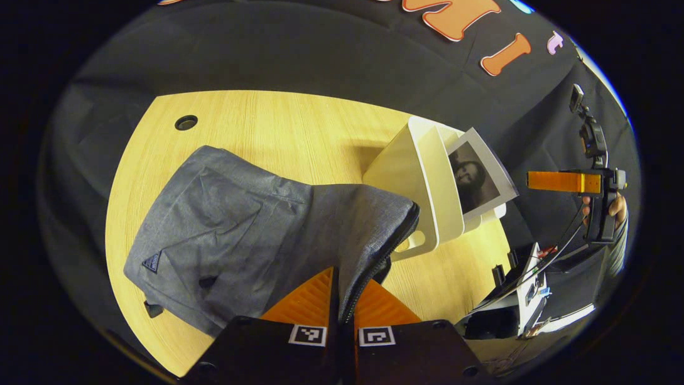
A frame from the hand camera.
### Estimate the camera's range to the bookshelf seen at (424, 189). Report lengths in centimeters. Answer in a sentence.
From where the picture was taken, the bookshelf seen at (424, 189) is about 29.4 centimeters away.

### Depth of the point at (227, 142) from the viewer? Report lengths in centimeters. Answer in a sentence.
The camera sees the point at (227, 142) at a depth of 37.3 centimeters.

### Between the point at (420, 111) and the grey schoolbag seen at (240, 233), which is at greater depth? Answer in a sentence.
Out of the point at (420, 111) and the grey schoolbag seen at (240, 233), the one further from the camera is the point at (420, 111).

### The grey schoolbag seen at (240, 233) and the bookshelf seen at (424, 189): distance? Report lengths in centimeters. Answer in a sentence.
The estimated distance from the bookshelf seen at (424, 189) to the grey schoolbag seen at (240, 233) is 29.4 centimeters.

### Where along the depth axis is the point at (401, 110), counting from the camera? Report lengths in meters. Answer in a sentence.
The estimated depth of the point at (401, 110) from the camera is 0.704 meters.

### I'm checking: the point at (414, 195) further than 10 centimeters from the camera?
yep

